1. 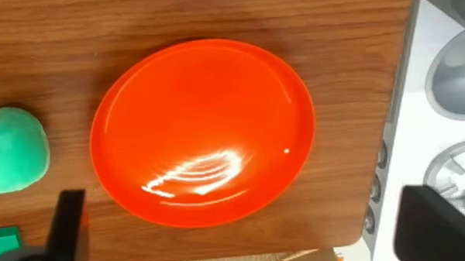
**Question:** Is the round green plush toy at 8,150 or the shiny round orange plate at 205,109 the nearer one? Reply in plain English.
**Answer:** The round green plush toy is nearer.

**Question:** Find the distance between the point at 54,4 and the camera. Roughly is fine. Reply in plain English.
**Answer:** That's 16 inches.

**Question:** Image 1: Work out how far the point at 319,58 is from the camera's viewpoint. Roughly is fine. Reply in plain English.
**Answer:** Approximately 18 inches.

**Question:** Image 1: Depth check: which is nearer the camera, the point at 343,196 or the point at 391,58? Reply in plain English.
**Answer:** It's the point at 391,58.

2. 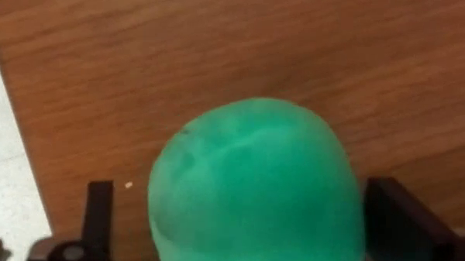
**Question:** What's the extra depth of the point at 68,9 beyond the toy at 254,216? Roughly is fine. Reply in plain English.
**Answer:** Close to 2 inches.

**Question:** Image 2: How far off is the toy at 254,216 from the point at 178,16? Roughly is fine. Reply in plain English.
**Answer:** Straight line: 3 inches.

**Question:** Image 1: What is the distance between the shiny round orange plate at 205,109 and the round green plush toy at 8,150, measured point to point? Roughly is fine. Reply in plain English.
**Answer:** About 6 inches, straight-line.

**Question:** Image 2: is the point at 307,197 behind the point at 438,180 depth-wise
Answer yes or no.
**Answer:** No.

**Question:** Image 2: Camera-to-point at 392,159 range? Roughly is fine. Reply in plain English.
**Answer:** Depth: 8 inches.

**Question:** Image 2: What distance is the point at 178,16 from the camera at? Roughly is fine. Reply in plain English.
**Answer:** I'd say 8 inches.

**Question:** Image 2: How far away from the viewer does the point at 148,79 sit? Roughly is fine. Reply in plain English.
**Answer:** Roughly 8 inches.

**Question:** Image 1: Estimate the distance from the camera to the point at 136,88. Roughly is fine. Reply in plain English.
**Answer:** Depth: 17 inches.

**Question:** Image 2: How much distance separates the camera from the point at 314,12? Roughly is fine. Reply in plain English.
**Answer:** I'd say 8 inches.

